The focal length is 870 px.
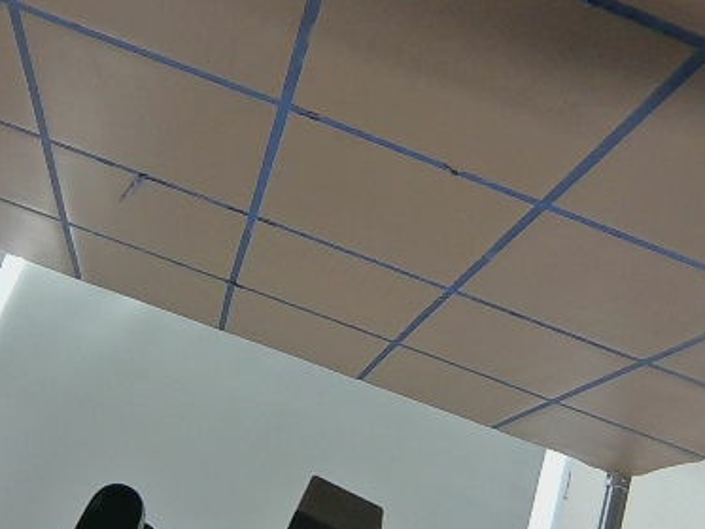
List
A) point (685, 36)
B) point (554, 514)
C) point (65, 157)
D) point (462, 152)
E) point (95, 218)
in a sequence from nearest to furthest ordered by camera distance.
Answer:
point (685, 36), point (462, 152), point (65, 157), point (95, 218), point (554, 514)

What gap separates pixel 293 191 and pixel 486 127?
0.254 meters

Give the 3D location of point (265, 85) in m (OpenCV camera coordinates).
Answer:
(-0.071, -0.146, 0.724)

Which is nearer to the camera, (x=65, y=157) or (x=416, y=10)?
(x=416, y=10)

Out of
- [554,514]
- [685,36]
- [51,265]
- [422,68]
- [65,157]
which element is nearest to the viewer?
[685,36]

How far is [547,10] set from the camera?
0.561 meters

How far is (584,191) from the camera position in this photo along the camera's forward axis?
735 mm

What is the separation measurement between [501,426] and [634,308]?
0.577 metres

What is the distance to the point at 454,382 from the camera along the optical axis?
4.277 feet

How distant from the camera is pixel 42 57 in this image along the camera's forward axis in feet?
2.576

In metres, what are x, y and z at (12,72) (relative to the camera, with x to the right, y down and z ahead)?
(-0.321, -0.181, 0.823)

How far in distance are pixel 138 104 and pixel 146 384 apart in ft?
4.721

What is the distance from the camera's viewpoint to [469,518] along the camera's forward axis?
215.8 cm

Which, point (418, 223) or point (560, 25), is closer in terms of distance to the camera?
point (560, 25)

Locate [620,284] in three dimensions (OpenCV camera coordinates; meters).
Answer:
(0.262, 0.020, 0.867)

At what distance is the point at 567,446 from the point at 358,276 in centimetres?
61.0

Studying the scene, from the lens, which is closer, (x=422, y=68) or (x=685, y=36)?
(x=685, y=36)

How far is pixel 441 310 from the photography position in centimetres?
106.0

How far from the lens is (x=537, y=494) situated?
7.159ft

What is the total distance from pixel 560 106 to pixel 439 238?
0.881ft

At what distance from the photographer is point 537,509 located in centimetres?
217.3

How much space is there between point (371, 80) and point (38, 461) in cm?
172.5

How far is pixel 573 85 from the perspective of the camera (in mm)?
619
